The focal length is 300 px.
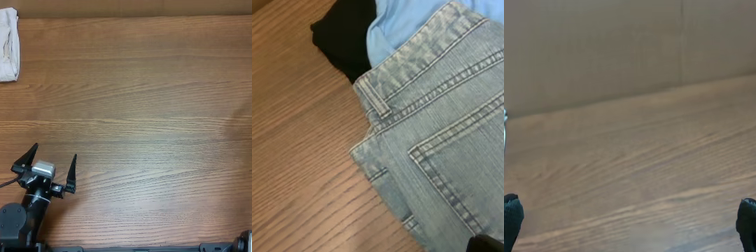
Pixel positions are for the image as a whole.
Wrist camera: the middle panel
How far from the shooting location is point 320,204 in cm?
31.8

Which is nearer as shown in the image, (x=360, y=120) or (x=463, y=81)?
(x=463, y=81)

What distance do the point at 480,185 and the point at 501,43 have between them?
5.02 inches

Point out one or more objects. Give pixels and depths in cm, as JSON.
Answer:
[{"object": "sky-blue garment", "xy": [420, 1], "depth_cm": 32.9}, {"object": "denim shorts", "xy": [494, 159], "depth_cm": 27.5}, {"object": "black garment", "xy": [341, 34], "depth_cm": 34.3}]

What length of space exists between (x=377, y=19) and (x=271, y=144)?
0.184 metres

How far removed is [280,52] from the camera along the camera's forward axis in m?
0.378

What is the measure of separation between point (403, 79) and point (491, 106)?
0.264 feet

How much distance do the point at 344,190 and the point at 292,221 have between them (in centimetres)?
6.6

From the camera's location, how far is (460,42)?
11.65 inches

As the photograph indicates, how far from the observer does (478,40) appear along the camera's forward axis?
11.60 inches

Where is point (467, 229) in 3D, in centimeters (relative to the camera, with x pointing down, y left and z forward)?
(9.0, -7.6, 27.5)

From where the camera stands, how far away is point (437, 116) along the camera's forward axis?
287mm

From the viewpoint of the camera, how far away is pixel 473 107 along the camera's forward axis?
0.282 metres

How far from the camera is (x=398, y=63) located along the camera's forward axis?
306mm

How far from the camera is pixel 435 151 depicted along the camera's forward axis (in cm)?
28.4

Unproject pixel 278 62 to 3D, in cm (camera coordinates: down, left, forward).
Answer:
(-8.2, 12.7, 37.3)

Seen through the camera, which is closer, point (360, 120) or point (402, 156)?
point (402, 156)

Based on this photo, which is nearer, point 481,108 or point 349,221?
point 481,108
